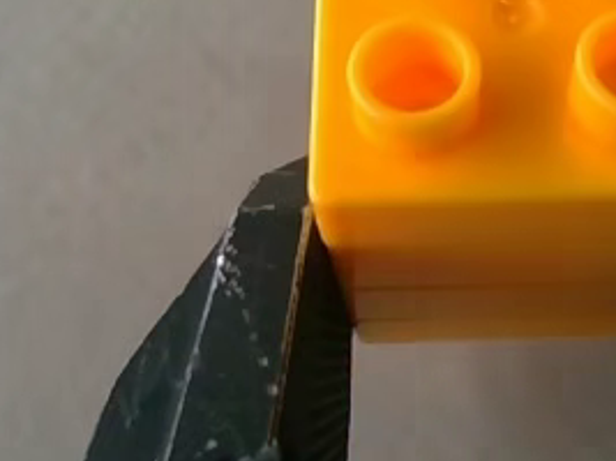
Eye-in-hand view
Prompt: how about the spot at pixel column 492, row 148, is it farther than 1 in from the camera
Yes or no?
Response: Yes.

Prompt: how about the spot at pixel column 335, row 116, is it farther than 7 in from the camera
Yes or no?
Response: No.

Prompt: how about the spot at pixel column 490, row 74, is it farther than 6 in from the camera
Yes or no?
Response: No.

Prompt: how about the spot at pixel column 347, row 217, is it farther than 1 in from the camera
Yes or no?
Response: Yes.

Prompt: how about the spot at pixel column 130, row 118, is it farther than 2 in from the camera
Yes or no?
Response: Yes.

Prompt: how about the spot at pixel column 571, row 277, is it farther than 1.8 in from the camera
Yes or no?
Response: Yes.

